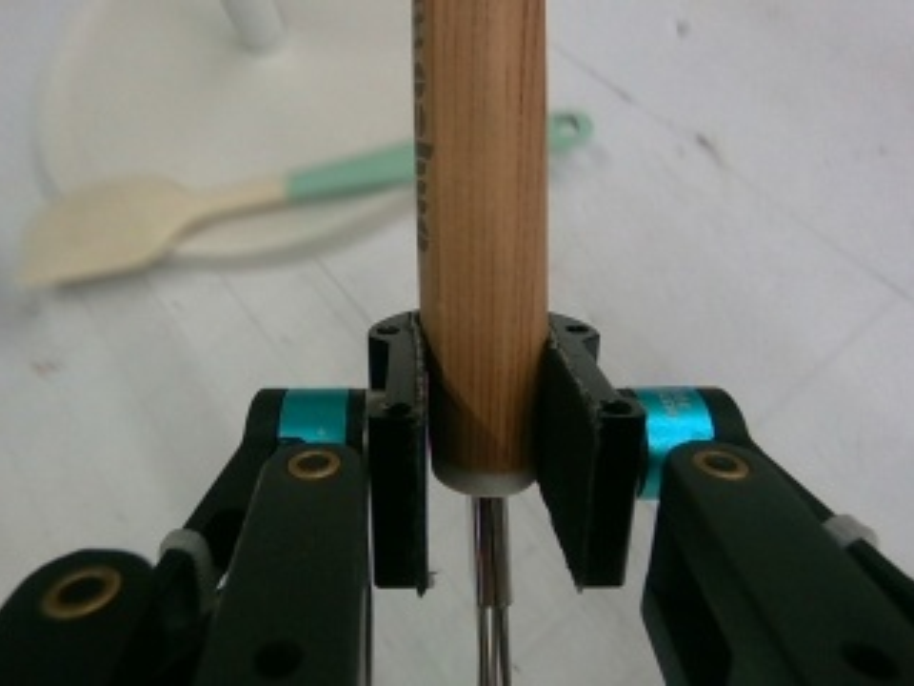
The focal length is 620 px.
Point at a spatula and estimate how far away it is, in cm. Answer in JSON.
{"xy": [109, 230], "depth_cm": 22.2}
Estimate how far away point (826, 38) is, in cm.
22.2
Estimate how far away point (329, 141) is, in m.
0.229
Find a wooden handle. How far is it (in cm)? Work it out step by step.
Position in the image: (478, 35)
Edges: (422, 247), (545, 246)
Apparent span = sqrt((545 - 422)^2 + (247 - 246)^2) = 123 px
Real span ≈ 1.8 cm
Distance = focal length * real span / apparent span = 620 * 1.8 / 123 = 9.1 cm
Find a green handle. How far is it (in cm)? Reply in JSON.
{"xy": [378, 170], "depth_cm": 20.9}
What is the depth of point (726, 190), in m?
0.205
